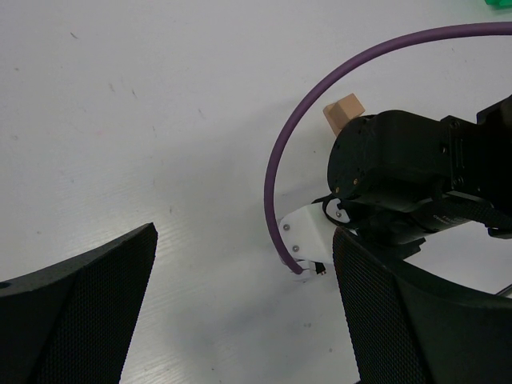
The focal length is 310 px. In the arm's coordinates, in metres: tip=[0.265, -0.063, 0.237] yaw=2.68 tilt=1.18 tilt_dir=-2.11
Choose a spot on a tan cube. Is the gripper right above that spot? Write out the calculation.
Tan cube: at (347, 108)
Spot straight below the gripper: (212, 263)
Gap right in the picture ≈ 0.162 m
Gap up in the picture ≈ 0.200 m
Picture right, in the arm's axes = (cos(yaw), sin(yaw)) = (cos(2.68), sin(2.68)) = (-0.895, 0.445)
Picture up, in the arm's axes = (-sin(yaw), cos(yaw)) = (-0.445, -0.895)
Move = gap right * picture right + gap up * picture up = 0.162 * (-0.895, 0.445) + 0.200 * (-0.445, -0.895) = (-0.234, -0.107) m
Target = tip + move = (0.265, -0.063) + (-0.234, -0.107) = (0.031, -0.170) m
Length of the move = sqrt((-0.234)^2 + (-0.107)^2) = 0.257 m
Lined up (within 0.02 m)? 0.257 >= 0.02, so no
